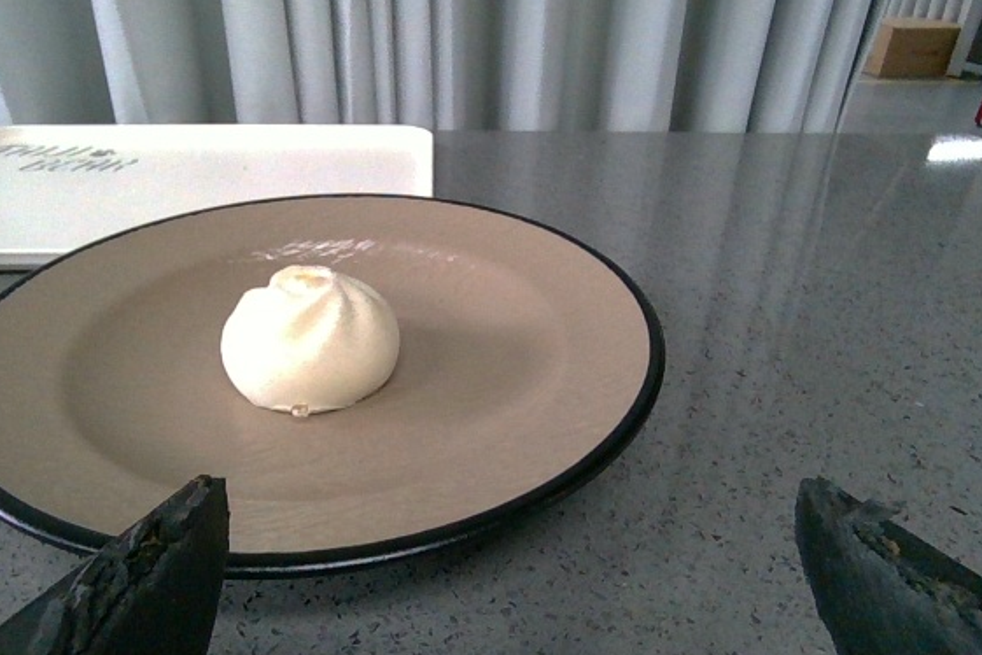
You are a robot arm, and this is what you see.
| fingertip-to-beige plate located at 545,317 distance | 16.5 centimeters. |
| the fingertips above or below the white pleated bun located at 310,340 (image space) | Below. |
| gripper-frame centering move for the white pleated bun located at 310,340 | Left: 4.9 centimeters, down: 3.9 centimeters. |
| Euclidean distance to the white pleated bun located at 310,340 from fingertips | 12.9 centimeters. |
